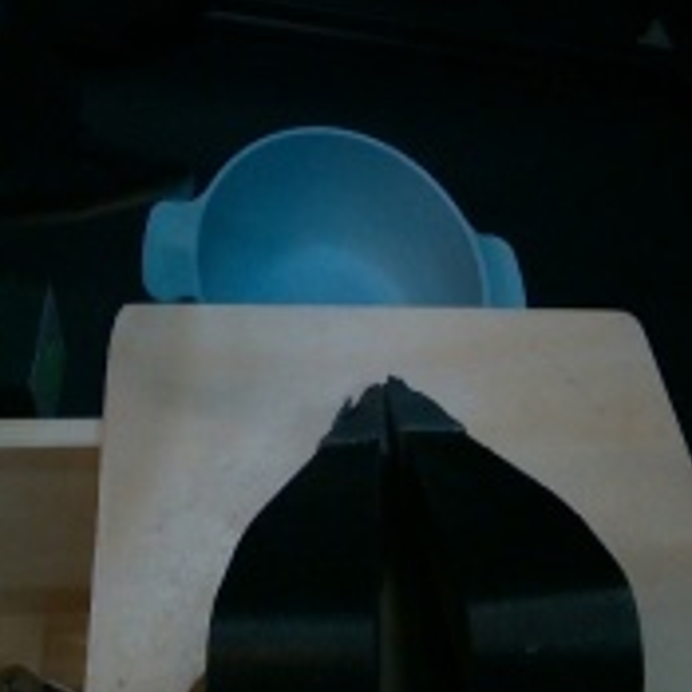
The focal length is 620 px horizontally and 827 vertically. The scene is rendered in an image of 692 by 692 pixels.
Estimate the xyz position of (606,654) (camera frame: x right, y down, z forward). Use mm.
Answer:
(30, 27, 70)

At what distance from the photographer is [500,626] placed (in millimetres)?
71

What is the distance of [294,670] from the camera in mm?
70

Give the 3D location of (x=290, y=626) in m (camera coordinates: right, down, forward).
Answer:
(-0.006, 0.024, 0.071)

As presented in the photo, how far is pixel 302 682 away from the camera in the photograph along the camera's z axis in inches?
2.75

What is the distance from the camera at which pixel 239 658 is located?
0.231 ft

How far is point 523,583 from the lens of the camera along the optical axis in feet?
0.244

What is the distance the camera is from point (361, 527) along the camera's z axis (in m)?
0.088

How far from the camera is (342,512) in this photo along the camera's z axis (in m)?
0.092

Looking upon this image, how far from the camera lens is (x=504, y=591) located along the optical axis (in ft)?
0.242

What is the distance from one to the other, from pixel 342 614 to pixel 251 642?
11 mm
